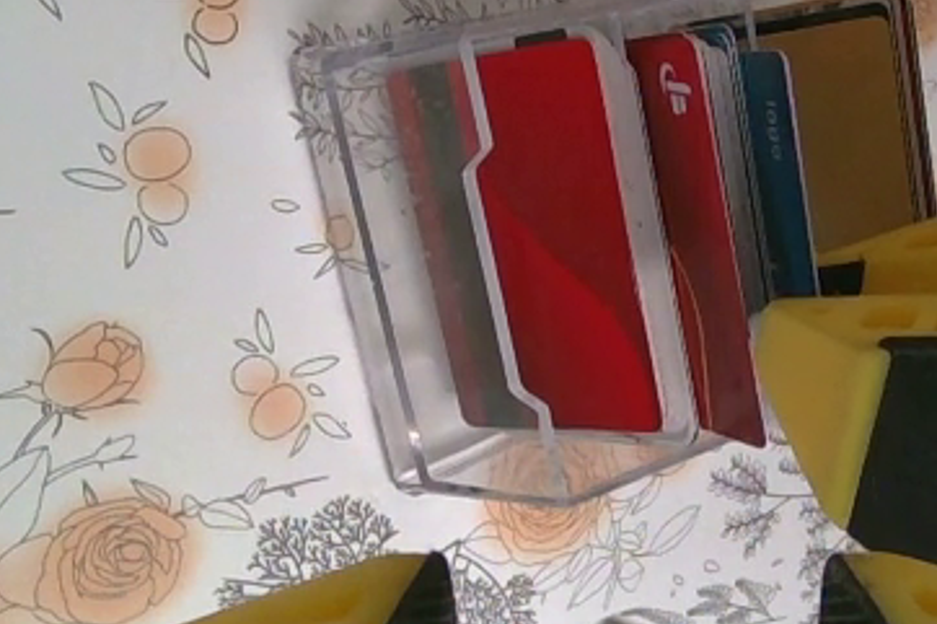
Question: Approach-axis distance from fingertips to the blue credit card @ (770, 104), please. Round it.
Answer: The blue credit card @ (770, 104) is 12 centimeters ahead.

Question: Please say whether the blue credit card @ (770, 104) lies to the right of the robot's hand. True or false?
Answer: True.

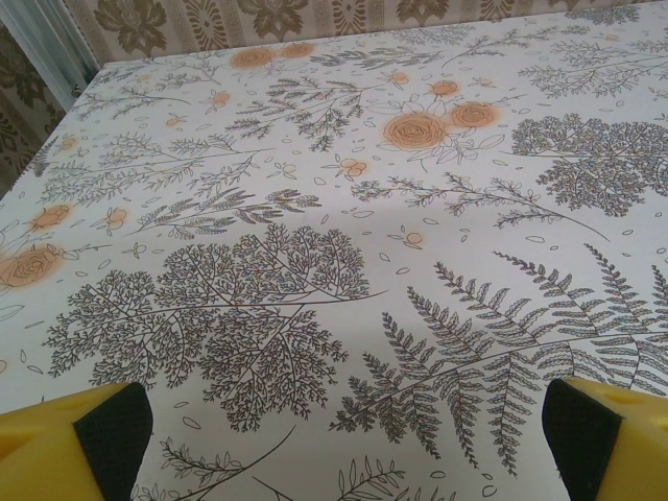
Question: Approach-axis distance from fingertips to the table covering, please. Round it.
Answer: The table covering is 12 centimeters ahead.

